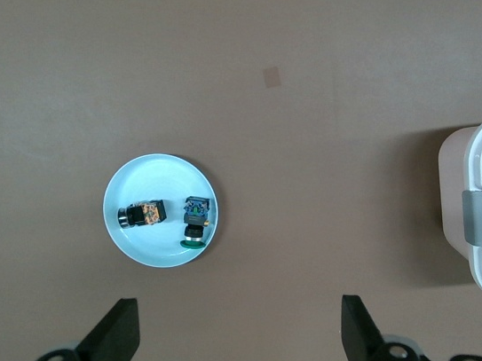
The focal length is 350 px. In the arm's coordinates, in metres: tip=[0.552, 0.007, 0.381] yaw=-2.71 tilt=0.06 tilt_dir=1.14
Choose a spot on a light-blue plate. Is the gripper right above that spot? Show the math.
Light-blue plate: pixel (167, 177)
Going straight down, the gripper lands at: (269, 180)
Gap right in the picture ≈ -0.164 m
Gap up in the picture ≈ 0.006 m
Picture right, in the arm's axes = (cos(yaw), sin(yaw)) = (cos(-2.71), sin(-2.71)) = (-0.908, -0.418)
Picture up, in the arm's axes = (-sin(yaw), cos(yaw)) = (0.418, -0.908)
Move = gap right · picture right + gap up · picture up = -0.164 · (-0.908, -0.418) + 0.006 · (0.418, -0.908) = (0.151, 0.063) m
Goal = tip + move = (0.552, 0.007) + (0.151, 0.063) = (0.703, 0.070) m
Length of the move = √(0.151² + 0.063²) = 0.164 m
Lined up (within 0.02 m)? 0.164 ≥ 0.02, so no
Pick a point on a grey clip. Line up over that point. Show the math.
Grey clip: pixel (480, 205)
Going straight down, the gripper lands at: (269, 180)
Gap right in the picture ≈ 0.245 m
Gap up in the picture ≈ -0.008 m
Picture right, in the arm's axes = (cos(yaw), sin(yaw)) = (cos(-2.71), sin(-2.71)) = (-0.908, -0.418)
Picture up, in the arm's axes = (-sin(yaw), cos(yaw)) = (0.418, -0.908)
Move = gap right · picture right + gap up · picture up = 0.245 · (-0.908, -0.418) + (-0.008) · (0.418, -0.908) = (-0.226, -0.095) m
Goal = tip + move = (0.552, 0.007) + (-0.226, -0.095) = (0.326, -0.088) m
Length of the move = √((-0.226)² + (-0.095)²) = 0.245 m
Lined up already (within 0.02 m)? 0.245 ≥ 0.02, so no
